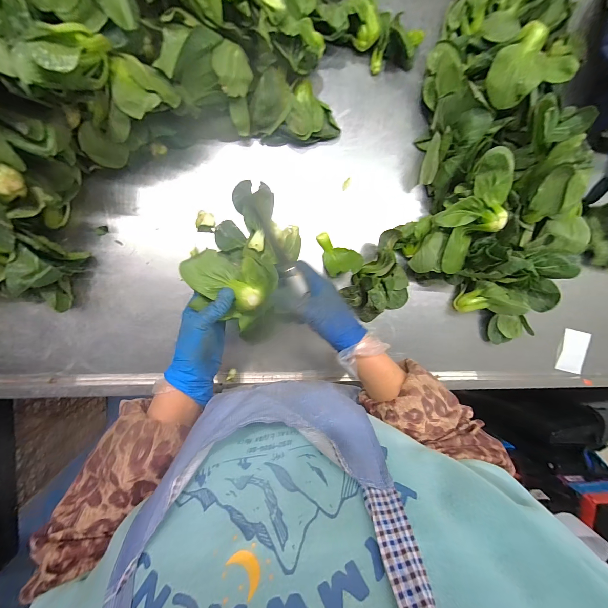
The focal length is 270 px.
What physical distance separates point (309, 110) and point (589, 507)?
1246mm

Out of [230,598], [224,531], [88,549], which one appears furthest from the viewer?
[88,549]

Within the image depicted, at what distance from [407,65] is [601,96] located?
27.4 centimetres

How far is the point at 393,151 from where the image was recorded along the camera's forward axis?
47.1cm

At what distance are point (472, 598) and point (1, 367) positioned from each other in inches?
24.04

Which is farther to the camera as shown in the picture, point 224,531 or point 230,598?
point 224,531

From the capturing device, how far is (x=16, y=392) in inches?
15.61

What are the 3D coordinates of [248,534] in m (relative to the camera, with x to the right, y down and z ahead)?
(-0.036, 0.150, 0.175)

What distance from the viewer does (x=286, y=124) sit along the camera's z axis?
0.419 meters

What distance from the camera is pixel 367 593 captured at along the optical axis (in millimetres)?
149

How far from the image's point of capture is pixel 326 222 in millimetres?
500

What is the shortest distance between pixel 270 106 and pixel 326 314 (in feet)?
1.062

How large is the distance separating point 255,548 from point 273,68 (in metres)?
0.545

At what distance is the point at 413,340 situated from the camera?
1.635 ft

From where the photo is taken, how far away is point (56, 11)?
0.935 feet

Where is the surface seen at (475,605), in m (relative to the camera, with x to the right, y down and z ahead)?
(0.092, 0.161, 0.142)

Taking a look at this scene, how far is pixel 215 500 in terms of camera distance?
0.196 metres

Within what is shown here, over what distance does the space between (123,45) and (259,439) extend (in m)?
0.457

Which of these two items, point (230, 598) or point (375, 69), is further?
point (375, 69)

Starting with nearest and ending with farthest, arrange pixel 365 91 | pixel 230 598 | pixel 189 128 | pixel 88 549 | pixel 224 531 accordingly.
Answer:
pixel 230 598, pixel 224 531, pixel 88 549, pixel 189 128, pixel 365 91

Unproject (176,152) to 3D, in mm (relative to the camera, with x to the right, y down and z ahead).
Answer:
(-200, -238, 427)

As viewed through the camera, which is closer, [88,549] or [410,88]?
[88,549]

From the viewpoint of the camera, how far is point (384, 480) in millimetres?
202
